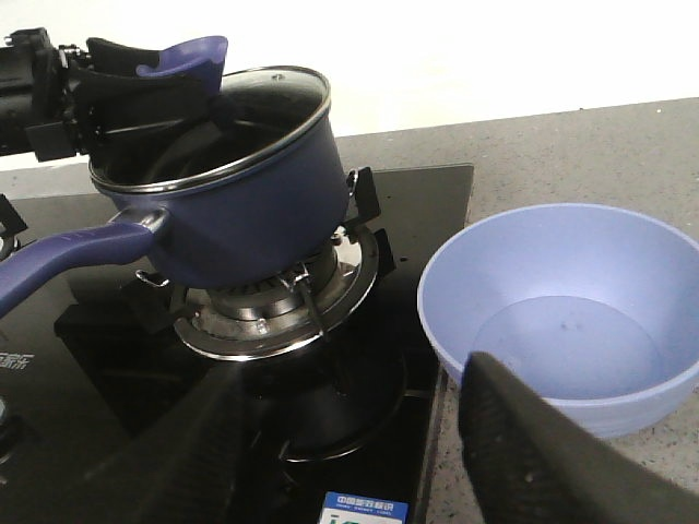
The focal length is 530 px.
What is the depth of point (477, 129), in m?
0.588
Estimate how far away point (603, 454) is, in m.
0.075
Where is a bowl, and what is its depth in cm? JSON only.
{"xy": [579, 294], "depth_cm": 34.0}
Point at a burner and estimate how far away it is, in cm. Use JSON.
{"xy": [270, 317], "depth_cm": 40.2}
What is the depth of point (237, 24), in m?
0.594
